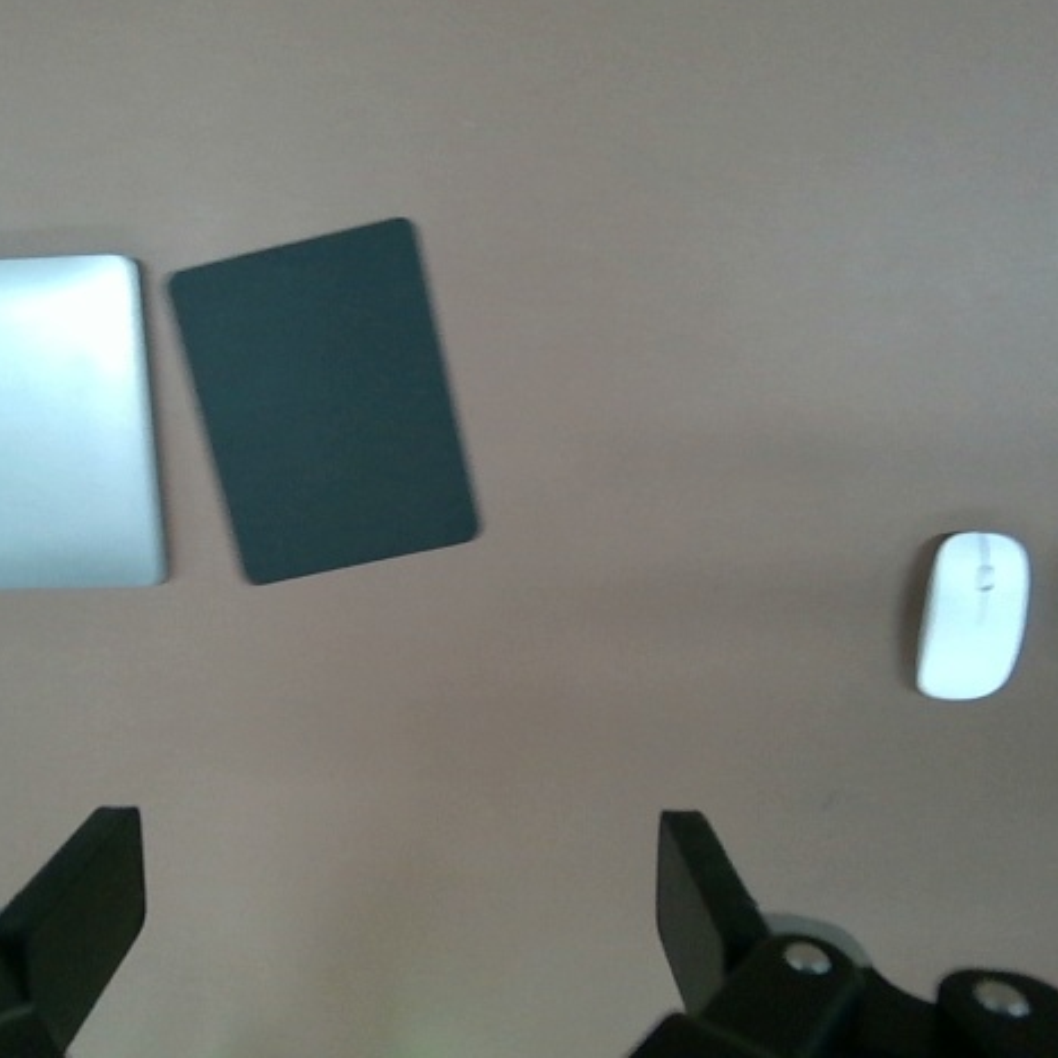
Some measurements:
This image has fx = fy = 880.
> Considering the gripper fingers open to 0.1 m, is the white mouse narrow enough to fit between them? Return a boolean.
True
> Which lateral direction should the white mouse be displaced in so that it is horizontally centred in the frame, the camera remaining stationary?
Left.
